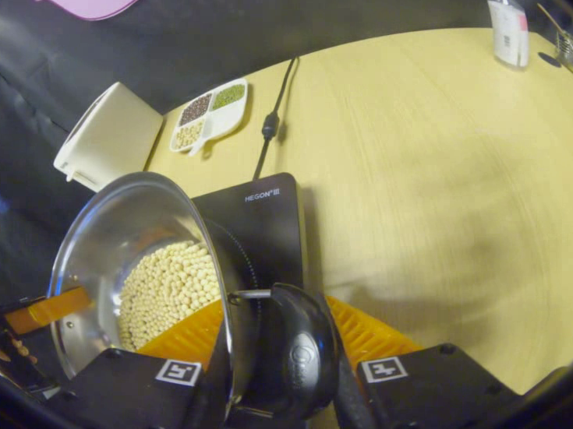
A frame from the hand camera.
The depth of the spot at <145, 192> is 20 cm.
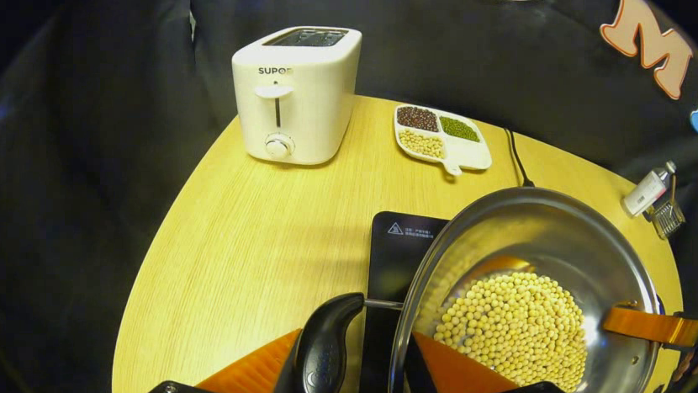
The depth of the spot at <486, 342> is 15 cm.
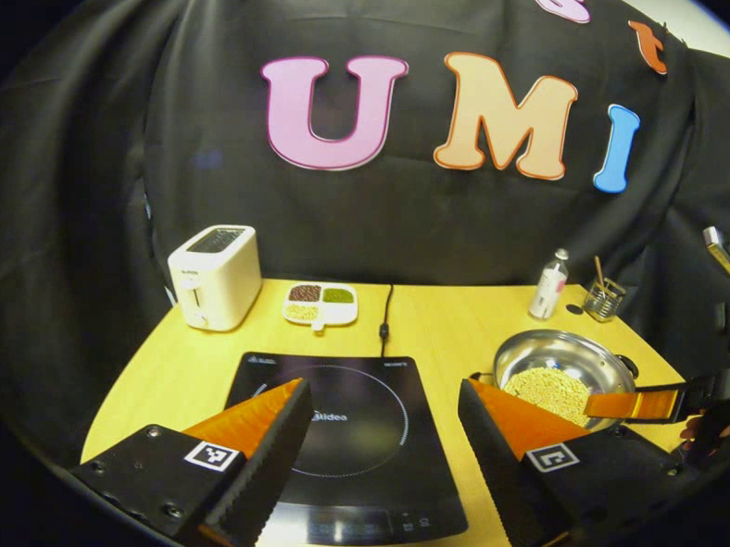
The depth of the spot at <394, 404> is 34 cm.
